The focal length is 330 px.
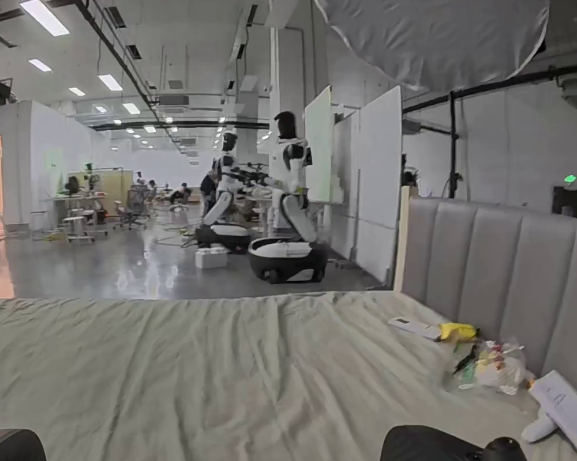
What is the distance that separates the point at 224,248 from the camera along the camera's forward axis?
369.2 cm

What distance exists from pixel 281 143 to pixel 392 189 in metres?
1.038

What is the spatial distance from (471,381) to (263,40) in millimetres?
7360

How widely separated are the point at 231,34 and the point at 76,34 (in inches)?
129.53

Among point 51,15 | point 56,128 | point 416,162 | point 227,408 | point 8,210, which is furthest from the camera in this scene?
point 416,162

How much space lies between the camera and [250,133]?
291.50 inches

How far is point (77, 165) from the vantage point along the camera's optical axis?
6.148m

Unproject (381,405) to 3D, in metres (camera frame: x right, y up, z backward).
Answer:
(0.171, -0.285, -0.491)

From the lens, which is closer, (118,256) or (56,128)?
(118,256)

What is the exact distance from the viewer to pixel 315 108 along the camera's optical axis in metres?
4.211

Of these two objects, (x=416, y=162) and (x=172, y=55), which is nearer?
(x=172, y=55)

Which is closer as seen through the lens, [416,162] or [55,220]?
[55,220]

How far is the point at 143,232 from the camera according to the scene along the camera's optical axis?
17.826ft

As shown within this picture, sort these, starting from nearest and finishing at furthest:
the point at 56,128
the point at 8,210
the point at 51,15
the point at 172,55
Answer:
the point at 51,15, the point at 8,210, the point at 56,128, the point at 172,55

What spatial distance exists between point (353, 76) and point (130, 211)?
5.637m

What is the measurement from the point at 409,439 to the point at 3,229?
739.6cm

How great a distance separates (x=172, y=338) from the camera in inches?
26.59

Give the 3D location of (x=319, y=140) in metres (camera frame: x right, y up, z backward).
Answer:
(0.422, 1.130, -4.091)

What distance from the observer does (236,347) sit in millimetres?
663

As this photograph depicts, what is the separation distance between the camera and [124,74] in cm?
649.7

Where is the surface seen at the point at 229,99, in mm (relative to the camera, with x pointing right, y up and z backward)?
(-1279, 3149, -7413)

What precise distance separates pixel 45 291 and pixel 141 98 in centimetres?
596.6

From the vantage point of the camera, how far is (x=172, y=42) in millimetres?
6454
